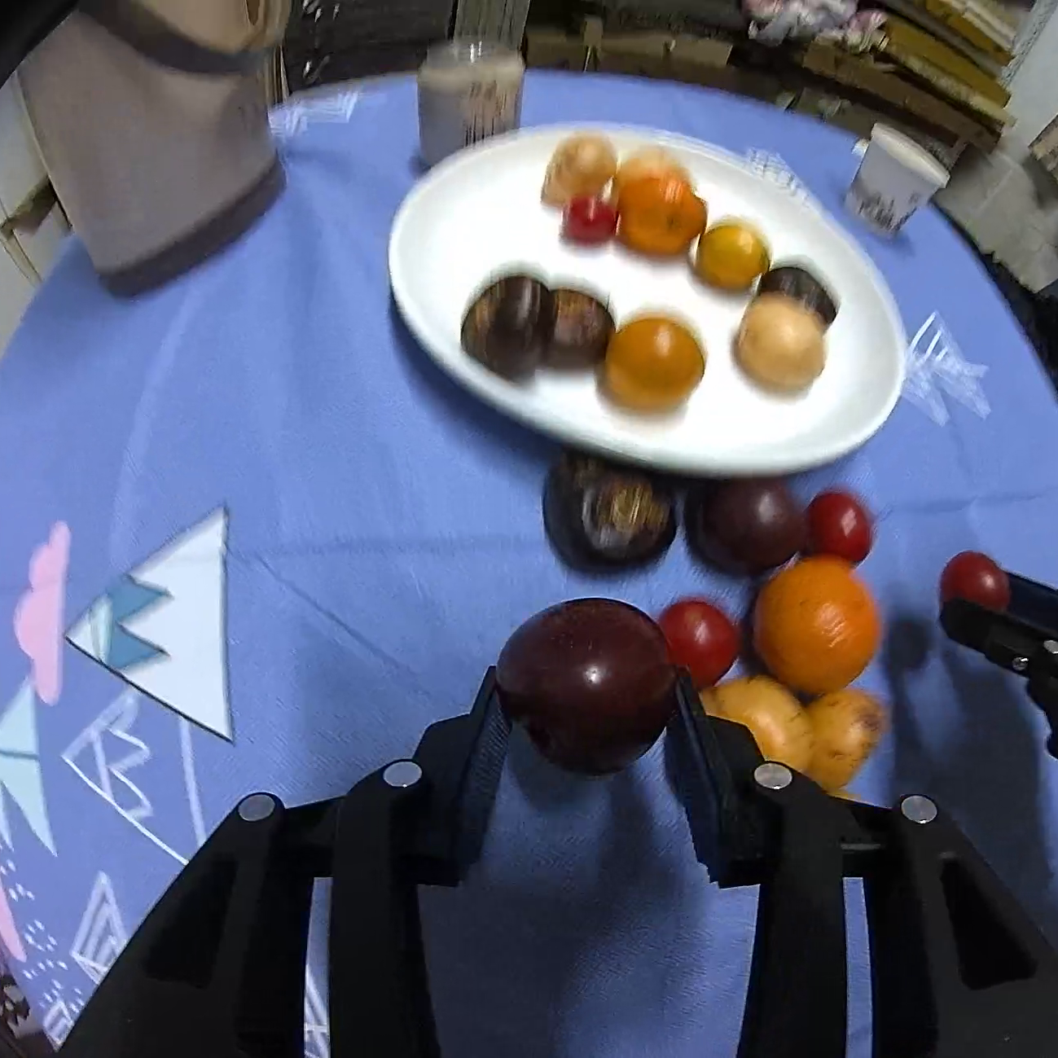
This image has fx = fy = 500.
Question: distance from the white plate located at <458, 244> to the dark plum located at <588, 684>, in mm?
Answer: Approximately 218 millimetres.

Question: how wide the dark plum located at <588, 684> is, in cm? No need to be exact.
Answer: Approximately 4 centimetres.

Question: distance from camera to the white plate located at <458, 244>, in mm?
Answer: Approximately 208 millimetres.

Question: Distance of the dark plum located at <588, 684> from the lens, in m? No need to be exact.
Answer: Approximately 0.10 metres.

